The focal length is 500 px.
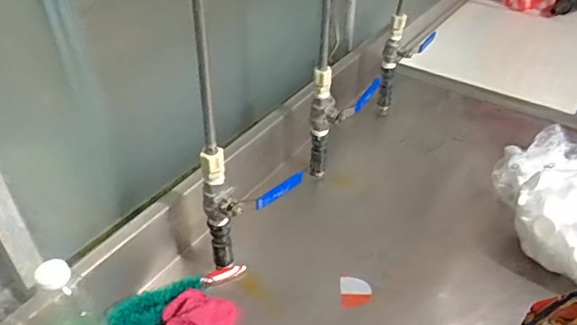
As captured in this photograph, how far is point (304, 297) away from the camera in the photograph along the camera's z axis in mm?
674

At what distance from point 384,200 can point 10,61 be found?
582 mm

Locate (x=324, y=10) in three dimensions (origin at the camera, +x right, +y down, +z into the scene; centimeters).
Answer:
(6.1, -25.9, 85.1)

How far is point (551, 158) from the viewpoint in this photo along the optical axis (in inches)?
32.45

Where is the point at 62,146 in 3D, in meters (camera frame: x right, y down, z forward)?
(-0.280, -0.020, 0.619)

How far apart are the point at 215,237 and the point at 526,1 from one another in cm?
130.9

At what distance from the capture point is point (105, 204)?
704mm

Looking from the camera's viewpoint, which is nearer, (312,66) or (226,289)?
(226,289)

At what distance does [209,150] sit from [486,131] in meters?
0.64

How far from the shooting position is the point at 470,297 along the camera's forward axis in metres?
0.68

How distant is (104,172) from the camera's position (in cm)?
69.4

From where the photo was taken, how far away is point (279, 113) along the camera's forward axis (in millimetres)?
820

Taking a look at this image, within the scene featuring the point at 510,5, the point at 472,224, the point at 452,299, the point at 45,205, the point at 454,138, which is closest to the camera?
the point at 45,205

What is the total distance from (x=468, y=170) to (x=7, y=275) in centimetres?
75.6

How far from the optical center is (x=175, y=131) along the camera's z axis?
36.15 inches

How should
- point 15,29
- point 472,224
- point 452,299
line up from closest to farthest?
1. point 15,29
2. point 452,299
3. point 472,224

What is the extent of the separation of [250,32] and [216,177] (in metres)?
0.40

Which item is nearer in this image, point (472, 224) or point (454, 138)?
point (472, 224)

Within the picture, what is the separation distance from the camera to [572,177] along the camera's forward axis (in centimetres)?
71.0

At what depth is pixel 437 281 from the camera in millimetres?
692

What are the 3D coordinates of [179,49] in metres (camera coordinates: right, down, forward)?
(-0.225, -0.232, 1.030)

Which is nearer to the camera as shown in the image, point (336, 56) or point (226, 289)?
point (226, 289)

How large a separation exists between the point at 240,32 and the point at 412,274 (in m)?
0.52
